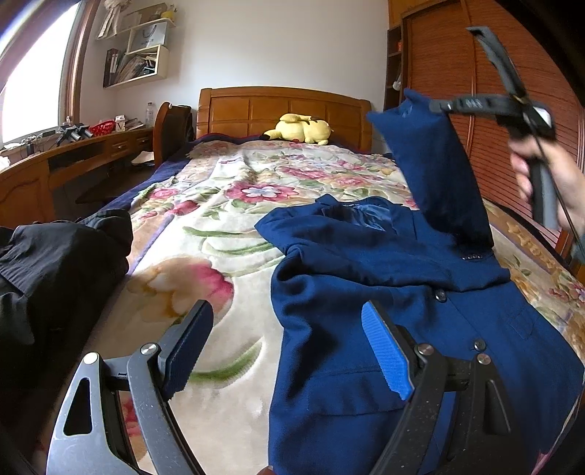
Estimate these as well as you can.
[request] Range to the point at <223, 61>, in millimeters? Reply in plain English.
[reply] The distance between the lens and the point at <223, 61> is 1320 millimeters.
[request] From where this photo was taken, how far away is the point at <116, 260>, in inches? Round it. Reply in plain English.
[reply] The range from the camera to the point at <116, 260> is 9 inches.
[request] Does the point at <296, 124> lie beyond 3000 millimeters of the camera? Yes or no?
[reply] No
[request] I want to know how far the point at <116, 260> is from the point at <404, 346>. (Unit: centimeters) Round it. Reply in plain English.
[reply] The segment joining the point at <116, 260> and the point at <404, 346> has a length of 31 centimeters.
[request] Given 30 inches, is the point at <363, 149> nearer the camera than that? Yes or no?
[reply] No
